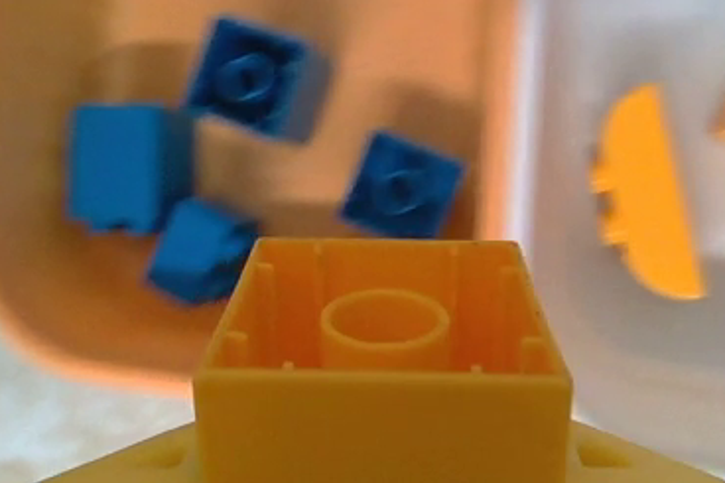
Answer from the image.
Question: Assuming the lens faces south, is the blue lego seen at (404,190) west or east of the blue brick seen at (129,150)?
Answer: West

Question: Working left-to-right across the frame, which of the blue brick seen at (129,150) and the blue lego seen at (404,190) gets handled last, the blue brick seen at (129,150) or the blue lego seen at (404,190)?
Answer: The blue lego

